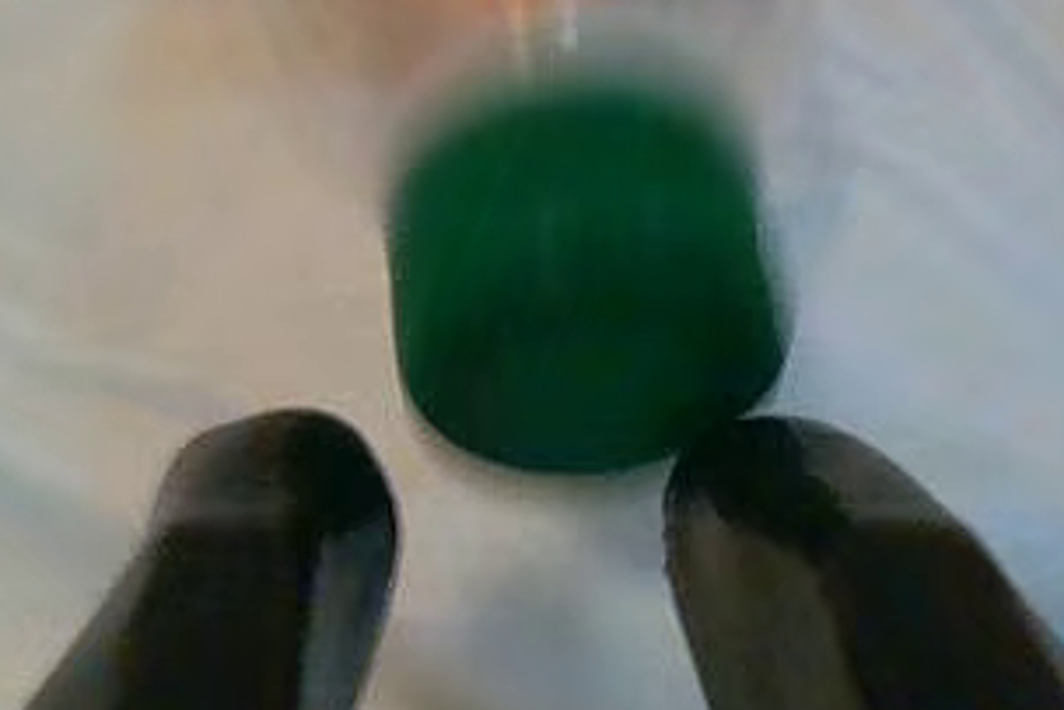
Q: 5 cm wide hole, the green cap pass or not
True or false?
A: true
